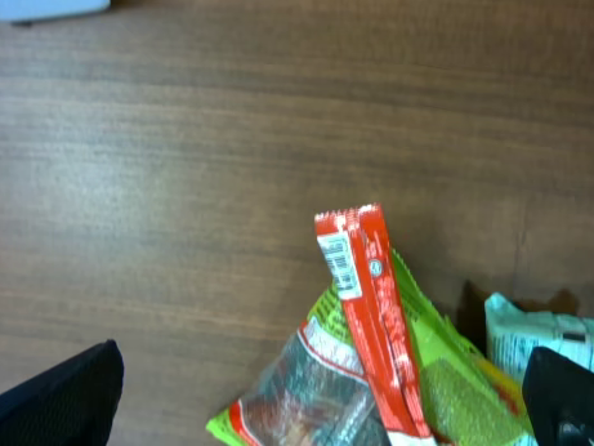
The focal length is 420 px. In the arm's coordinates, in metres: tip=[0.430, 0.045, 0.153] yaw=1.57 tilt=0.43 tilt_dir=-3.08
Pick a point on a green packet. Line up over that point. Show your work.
Green packet: at (472, 395)
Where the gripper would land: (330, 284)
Offset right in the image ~ 0.074 m
Offset up in the image ~ -0.057 m
Image right, in the arm's axes = (cos(yaw), sin(yaw)) = (cos(1.57), sin(1.57)) = (0.001, 1.000)
Image up, in the arm's axes = (-sin(yaw), cos(yaw)) = (-1.000, 0.001)
Move = offset right * image right + offset up * image up = 0.074 * (0.001, 1.000) + (-0.057) * (-1.000, 0.001) = (0.057, 0.074) m
Target = tip + move = (0.430, 0.045) + (0.057, 0.074) = (0.487, 0.119) m
Distance to move = sqrt(0.057**2 + 0.074**2) = 0.093 m
Lined up before the move (within 0.02 m)? 0.093 >= 0.02, so no
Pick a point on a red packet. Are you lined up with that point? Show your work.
Red packet: at (351, 231)
Where the gripper would land: (330, 284)
Offset right in the image ~ 0.010 m
Offset up in the image ~ 0.026 m
Image right, in the arm's axes = (cos(yaw), sin(yaw)) = (cos(1.57), sin(1.57)) = (0.001, 1.000)
Image up, in the arm's axes = (-sin(yaw), cos(yaw)) = (-1.000, 0.001)
Move = offset right * image right + offset up * image up = 0.010 * (0.001, 1.000) + 0.026 * (-1.000, 0.001) = (-0.026, 0.010) m
Target = tip + move = (0.430, 0.045) + (-0.026, 0.010) = (0.404, 0.055) m
Distance to move = sqrt((-0.026)**2 + 0.010**2) = 0.028 m
Lined up (within 0.02 m)? 0.028 >= 0.02, so no
